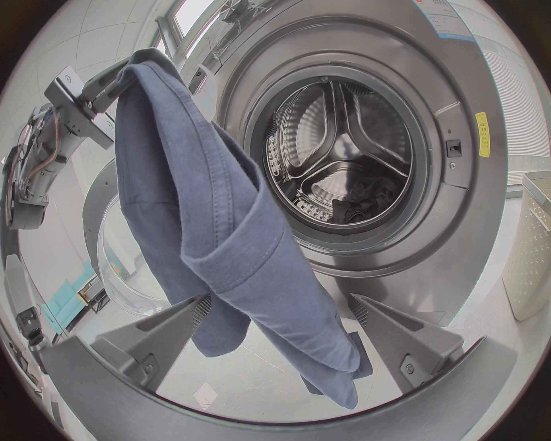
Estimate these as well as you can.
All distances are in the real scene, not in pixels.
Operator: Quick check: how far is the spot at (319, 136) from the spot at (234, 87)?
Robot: 31.8 cm
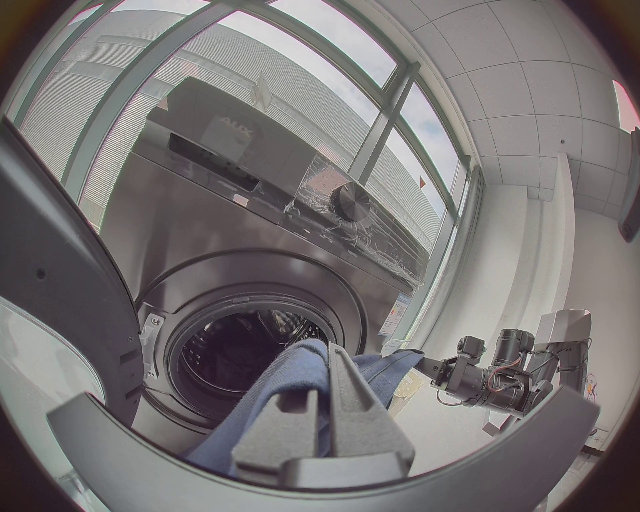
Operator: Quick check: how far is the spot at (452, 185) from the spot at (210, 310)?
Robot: 271.3 cm
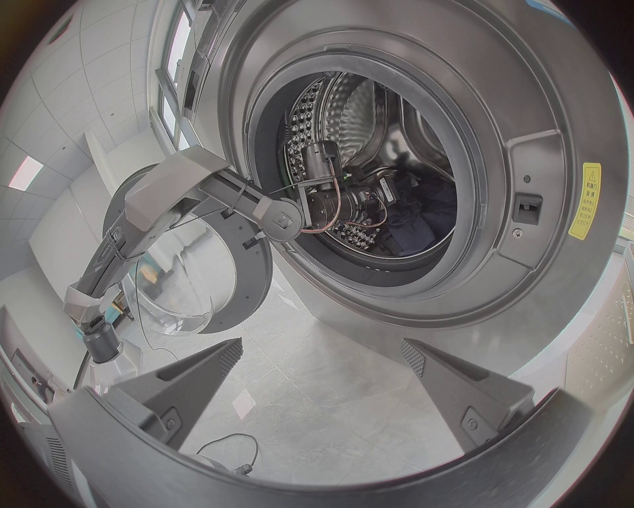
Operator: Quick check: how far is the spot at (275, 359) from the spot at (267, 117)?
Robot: 70.5 cm
